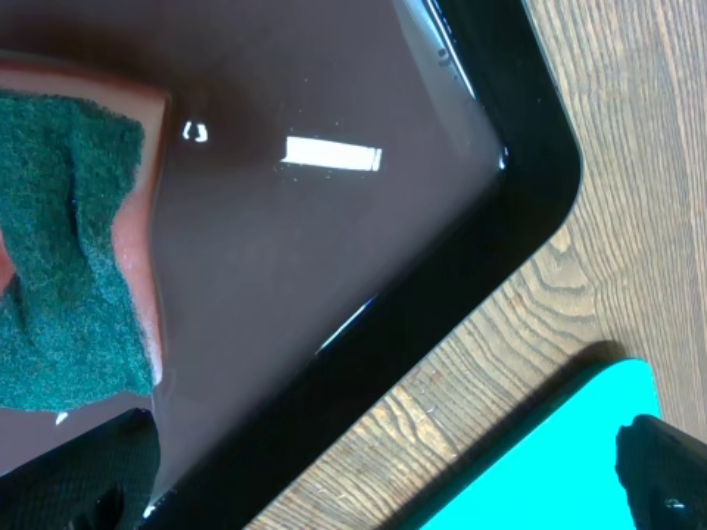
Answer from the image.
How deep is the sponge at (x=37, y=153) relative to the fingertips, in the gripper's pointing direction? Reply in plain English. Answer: Approximately 38 millimetres.
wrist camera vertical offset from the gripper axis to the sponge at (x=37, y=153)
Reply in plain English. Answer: Target offset 48 millimetres up.
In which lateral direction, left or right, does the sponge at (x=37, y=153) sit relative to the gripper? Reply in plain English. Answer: Easy: left.
